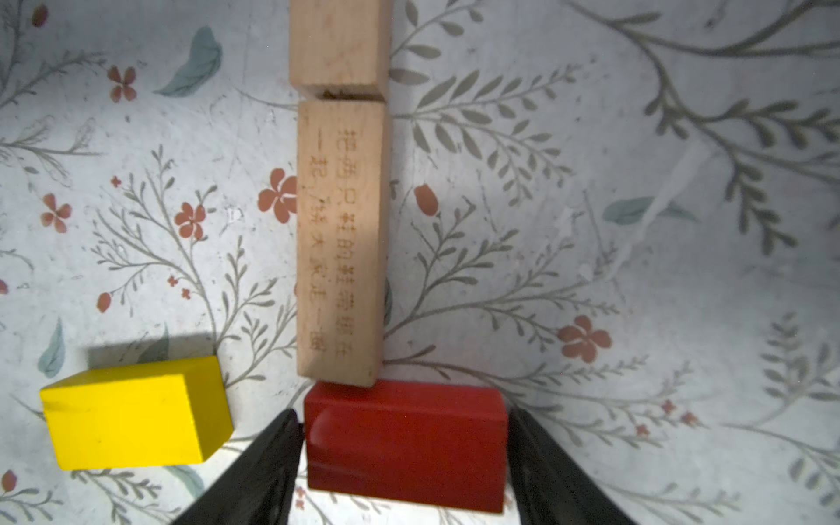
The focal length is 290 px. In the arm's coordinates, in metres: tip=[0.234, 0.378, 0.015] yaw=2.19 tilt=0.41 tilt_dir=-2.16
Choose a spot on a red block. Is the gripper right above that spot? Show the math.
Red block: pixel (409, 442)
Going straight down, the gripper lands at: (408, 425)
Gap right in the image ≈ 0.002 m
Gap up in the image ≈ 0.002 m
Image right, in the arm's axes = (cos(yaw), sin(yaw)) = (cos(2.19), sin(2.19)) = (-0.580, 0.814)
Image up, in the arm's axes = (-sin(yaw), cos(yaw)) = (-0.814, -0.580)
Move = gap right × image right + gap up × image up = 0.002 × (-0.580, 0.814) + 0.002 × (-0.814, -0.580) = (-0.003, 0.000) m
New position = tip + move = (0.234, 0.378) + (-0.003, 0.000) = (0.231, 0.378) m
Distance to move = √((-0.003)² + 0.000²) = 0.003 m
Lined up (within 0.02 m)? 0.003 < 0.02, so yes
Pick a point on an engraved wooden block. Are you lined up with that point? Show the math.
Engraved wooden block: pixel (342, 130)
Going straight down, the gripper lands at: (408, 425)
Gap right in the image ≈ -0.018 m
Gap up in the image ≈ 0.084 m
Image right, in the arm's axes = (cos(yaw), sin(yaw)) = (cos(2.19), sin(2.19)) = (-0.580, 0.814)
Image up, in the arm's axes = (-sin(yaw), cos(yaw)) = (-0.814, -0.580)
Move = gap right × image right + gap up × image up = -0.018 × (-0.580, 0.814) + 0.084 × (-0.814, -0.580) = (-0.058, -0.063) m
New position = tip + move = (0.234, 0.378) + (-0.058, -0.063) = (0.176, 0.315) m
Distance to move = √((-0.058)² + (-0.063)²) = 0.086 m
Lined up (within 0.02 m)? 0.086 ≥ 0.02, so no
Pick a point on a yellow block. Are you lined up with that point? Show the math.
Yellow block: pixel (138, 414)
Going straight down, the gripper lands at: (408, 425)
Gap right in the image ≈ -0.090 m
Gap up in the image ≈ 0.001 m
Image right, in the arm's axes = (cos(yaw), sin(yaw)) = (cos(2.19), sin(2.19)) = (-0.580, 0.814)
Image up, in the arm's axes = (-sin(yaw), cos(yaw)) = (-0.814, -0.580)
Move = gap right × image right + gap up × image up = -0.090 × (-0.580, 0.814) + 0.001 × (-0.814, -0.580) = (0.051, -0.074) m
New position = tip + move = (0.234, 0.378) + (0.051, -0.074) = (0.285, 0.304) m
Distance to move = √(0.051² + (-0.074)²) = 0.090 m
Lined up (within 0.02 m)? 0.090 ≥ 0.02, so no
